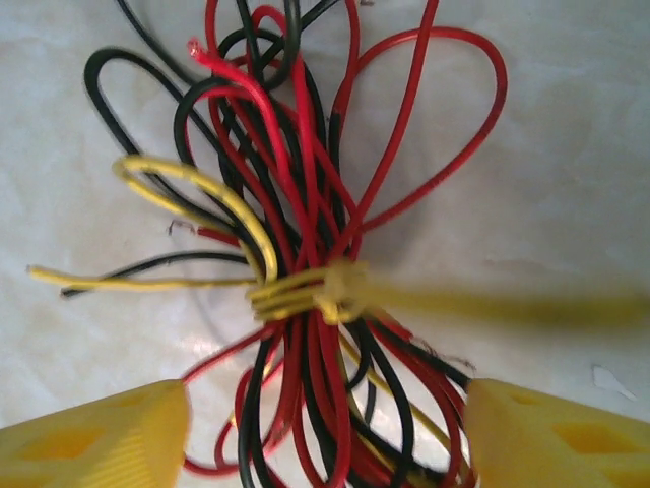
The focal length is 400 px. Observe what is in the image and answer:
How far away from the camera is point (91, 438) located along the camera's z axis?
2.80 inches

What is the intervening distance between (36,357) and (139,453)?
0.489 ft

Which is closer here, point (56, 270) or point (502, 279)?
point (502, 279)

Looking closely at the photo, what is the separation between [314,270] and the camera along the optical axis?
0.110 meters

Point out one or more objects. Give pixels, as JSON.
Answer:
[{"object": "yellow wire", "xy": [289, 295]}, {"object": "red wire", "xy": [447, 132]}, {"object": "cables", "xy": [305, 203]}, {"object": "black wire", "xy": [96, 86]}]

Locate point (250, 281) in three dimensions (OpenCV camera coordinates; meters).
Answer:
(-0.029, 0.013, 0.155)

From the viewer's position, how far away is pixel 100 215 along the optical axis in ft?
0.551

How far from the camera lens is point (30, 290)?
0.178 m

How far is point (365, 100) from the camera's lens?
14.2 cm

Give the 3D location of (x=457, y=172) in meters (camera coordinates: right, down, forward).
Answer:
(0.046, -0.026, 0.137)

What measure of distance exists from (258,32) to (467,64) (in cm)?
7.5

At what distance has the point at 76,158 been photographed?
0.552 ft

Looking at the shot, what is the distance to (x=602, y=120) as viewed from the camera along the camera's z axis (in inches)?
5.01

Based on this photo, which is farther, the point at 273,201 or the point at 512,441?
the point at 273,201

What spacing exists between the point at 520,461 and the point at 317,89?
127 millimetres

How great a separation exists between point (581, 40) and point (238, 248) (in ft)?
0.449

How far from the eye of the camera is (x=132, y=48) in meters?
0.159

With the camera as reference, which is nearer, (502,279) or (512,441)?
(512,441)
